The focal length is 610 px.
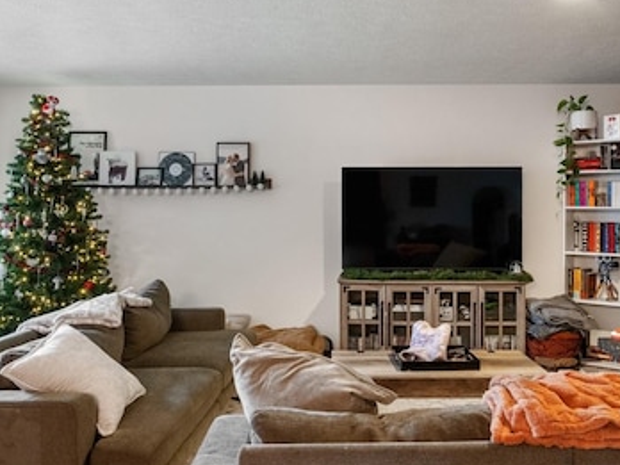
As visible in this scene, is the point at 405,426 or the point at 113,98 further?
the point at 113,98

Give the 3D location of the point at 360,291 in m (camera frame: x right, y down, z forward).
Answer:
(0.44, 0.50, 5.17)

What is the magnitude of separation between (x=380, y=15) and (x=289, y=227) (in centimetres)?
249

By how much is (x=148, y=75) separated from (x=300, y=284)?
229 centimetres

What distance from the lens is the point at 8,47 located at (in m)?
4.44

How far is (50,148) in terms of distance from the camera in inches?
198

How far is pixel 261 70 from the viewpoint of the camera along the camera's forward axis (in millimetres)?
5059

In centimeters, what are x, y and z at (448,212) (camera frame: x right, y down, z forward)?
(123, -18, 528)

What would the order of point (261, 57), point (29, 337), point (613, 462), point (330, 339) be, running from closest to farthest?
point (613, 462)
point (29, 337)
point (261, 57)
point (330, 339)

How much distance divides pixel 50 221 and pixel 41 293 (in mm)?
587

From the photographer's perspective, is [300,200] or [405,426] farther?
[300,200]

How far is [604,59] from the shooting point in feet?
15.0

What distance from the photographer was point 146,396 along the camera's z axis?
119 inches

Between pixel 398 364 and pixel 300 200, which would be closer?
pixel 398 364

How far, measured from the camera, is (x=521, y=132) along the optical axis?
5461 mm

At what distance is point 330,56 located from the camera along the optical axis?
458 cm

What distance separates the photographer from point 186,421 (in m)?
2.92

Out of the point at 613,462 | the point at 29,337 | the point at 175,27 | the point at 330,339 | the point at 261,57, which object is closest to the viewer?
the point at 613,462

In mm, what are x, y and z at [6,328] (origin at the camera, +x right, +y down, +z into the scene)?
(-2316, 731, 4789)

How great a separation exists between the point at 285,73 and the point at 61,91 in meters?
2.19

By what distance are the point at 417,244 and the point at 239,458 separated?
3.90 m

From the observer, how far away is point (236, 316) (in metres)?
5.47

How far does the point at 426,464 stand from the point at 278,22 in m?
2.97
